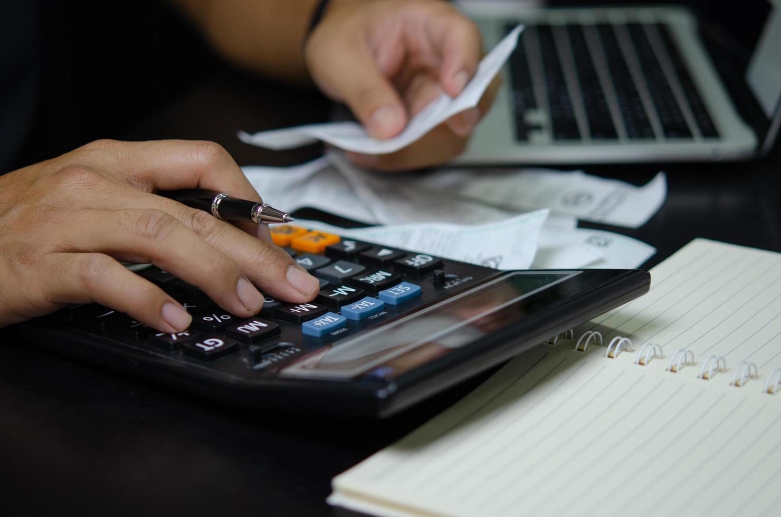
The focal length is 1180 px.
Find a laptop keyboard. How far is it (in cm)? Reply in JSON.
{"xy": [605, 85], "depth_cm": 58.4}
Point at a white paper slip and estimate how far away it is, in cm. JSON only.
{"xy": [414, 126], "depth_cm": 50.2}
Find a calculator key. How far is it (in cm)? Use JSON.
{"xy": [210, 347], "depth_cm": 34.5}
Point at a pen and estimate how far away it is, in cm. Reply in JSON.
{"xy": [228, 206], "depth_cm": 38.0}
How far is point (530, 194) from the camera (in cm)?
50.9
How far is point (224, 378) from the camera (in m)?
0.333
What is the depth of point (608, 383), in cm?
35.0
